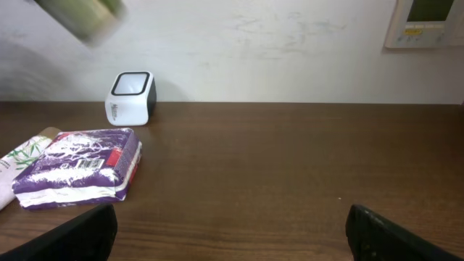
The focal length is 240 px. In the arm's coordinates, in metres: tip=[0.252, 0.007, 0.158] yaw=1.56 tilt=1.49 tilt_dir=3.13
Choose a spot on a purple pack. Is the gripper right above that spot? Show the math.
Purple pack: pixel (83, 170)
Where the gripper would land: below the image
Error right in the image ≈ -0.193 m
Error up in the image ≈ 0.170 m
Image right, in the arm's axes = (cos(yaw), sin(yaw)) = (cos(1.56), sin(1.56)) = (0.011, 1.000)
Image up, in the arm's axes = (-sin(yaw), cos(yaw)) = (-1.000, 0.011)
Move = error right * image right + error up * image up = -0.193 * (0.011, 1.000) + 0.170 * (-1.000, 0.011) = (-0.172, -0.191) m
New position = tip + move = (0.252, 0.007) + (-0.172, -0.191) = (0.080, -0.184) m
Length of the move = sqrt((-0.172)^2 + (-0.191)^2) = 0.257 m
Lined up (within 0.02 m)? 0.257 >= 0.02, so no
